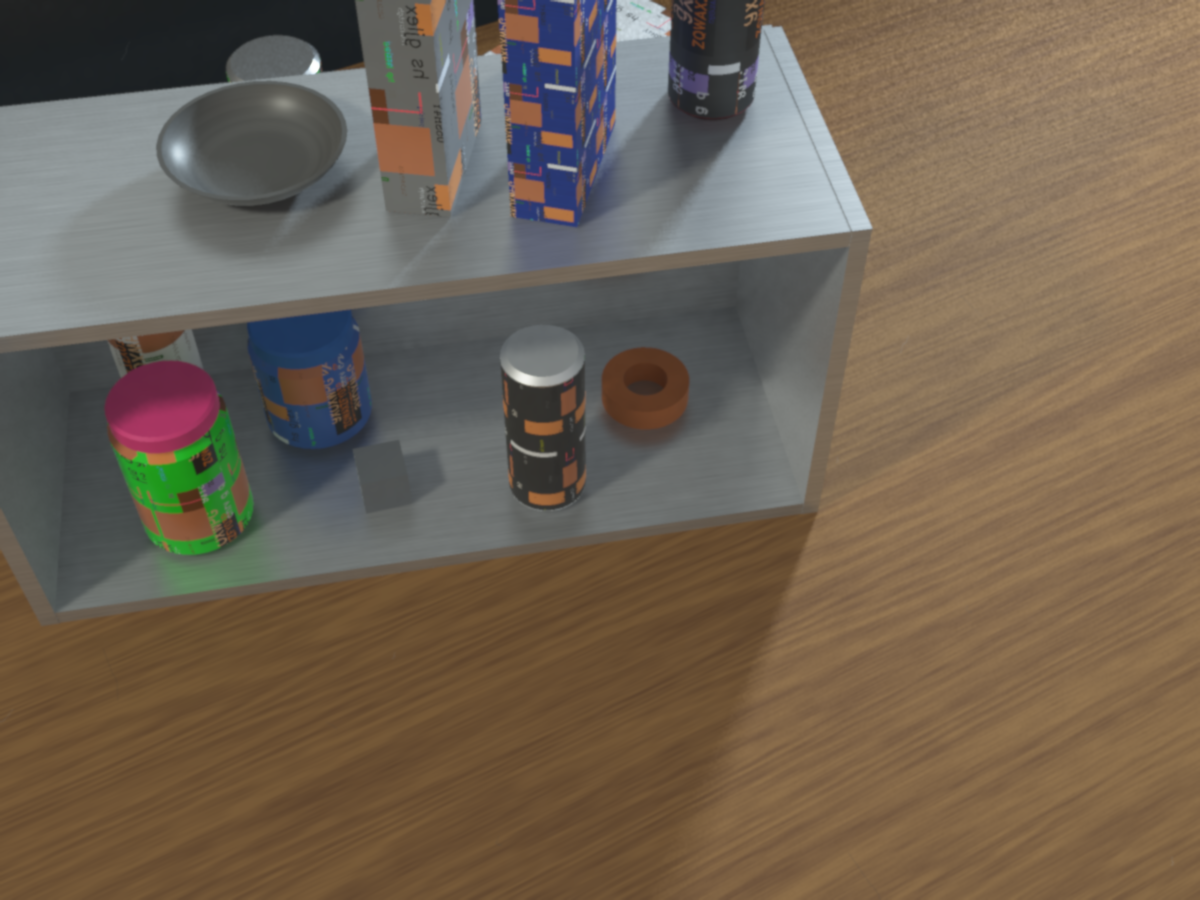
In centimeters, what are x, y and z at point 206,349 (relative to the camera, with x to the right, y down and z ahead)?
(-28.5, -7.3, 105.9)

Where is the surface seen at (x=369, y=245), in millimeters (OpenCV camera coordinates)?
(-127, -113, 804)

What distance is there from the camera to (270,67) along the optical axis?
1.156 meters

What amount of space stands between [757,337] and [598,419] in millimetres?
132

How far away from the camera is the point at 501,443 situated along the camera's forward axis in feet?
3.400

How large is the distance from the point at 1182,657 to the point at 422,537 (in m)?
0.501

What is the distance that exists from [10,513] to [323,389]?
214 mm

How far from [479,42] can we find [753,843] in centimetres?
82.1

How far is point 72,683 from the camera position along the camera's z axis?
924 mm

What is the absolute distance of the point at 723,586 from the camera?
97.2cm

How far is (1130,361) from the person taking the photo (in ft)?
3.624

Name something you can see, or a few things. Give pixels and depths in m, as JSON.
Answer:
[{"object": "jar", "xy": [311, 377], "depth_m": 0.971}, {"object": "bowl", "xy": [252, 142], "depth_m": 0.855}]

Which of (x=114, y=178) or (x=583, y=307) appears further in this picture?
(x=583, y=307)

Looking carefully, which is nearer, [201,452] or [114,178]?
[114,178]

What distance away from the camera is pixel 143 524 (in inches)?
38.08

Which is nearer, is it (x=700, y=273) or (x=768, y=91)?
(x=768, y=91)

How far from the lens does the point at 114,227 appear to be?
0.813 metres

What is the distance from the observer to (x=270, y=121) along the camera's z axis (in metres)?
0.864
